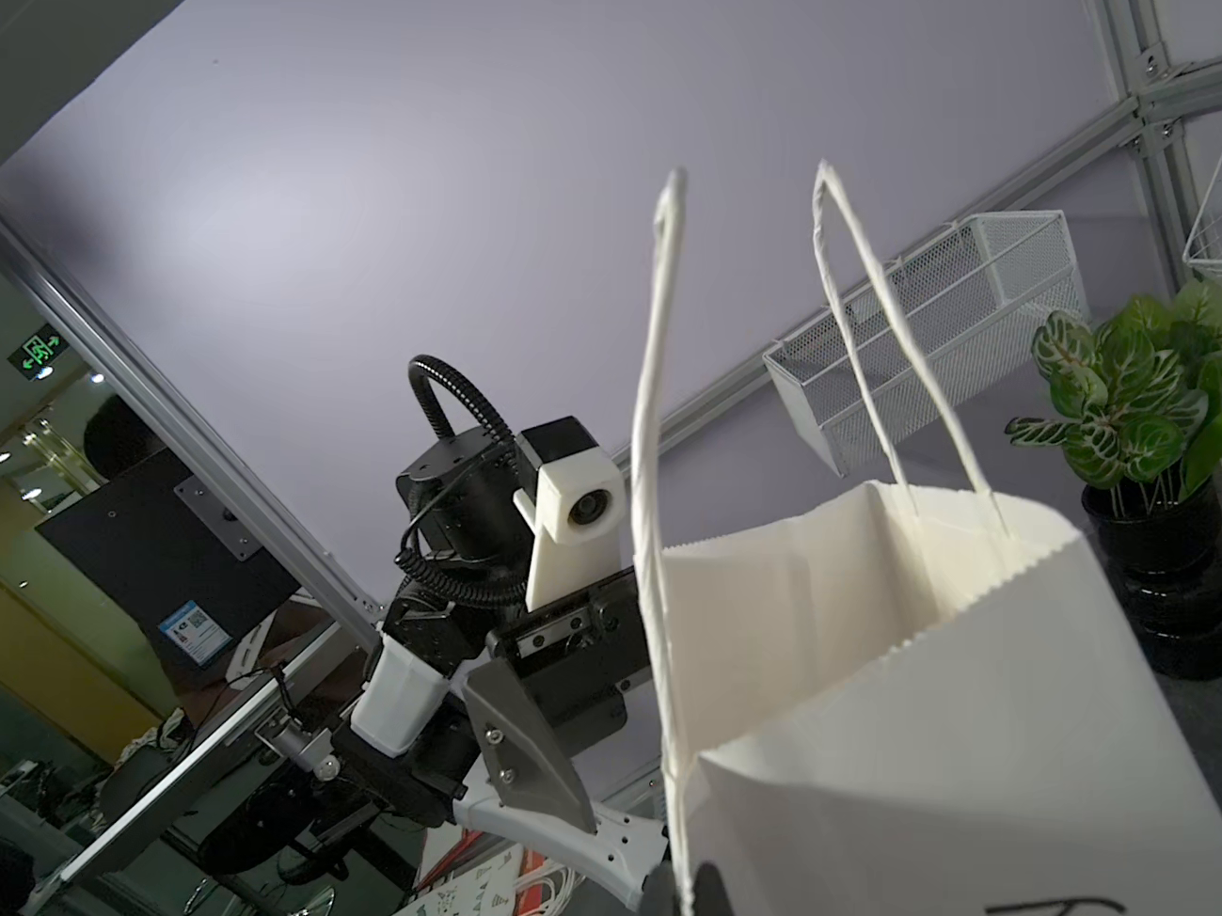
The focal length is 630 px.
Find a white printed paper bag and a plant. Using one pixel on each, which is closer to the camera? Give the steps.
White printed paper bag: at (938, 791), depth ≈ 10.5 cm
Plant: at (1157, 395), depth ≈ 45.8 cm
Depths: 10.5 < 45.8
Answer: white printed paper bag
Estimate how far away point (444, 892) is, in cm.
93.4
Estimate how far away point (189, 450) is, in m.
0.682
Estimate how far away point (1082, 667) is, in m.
0.109
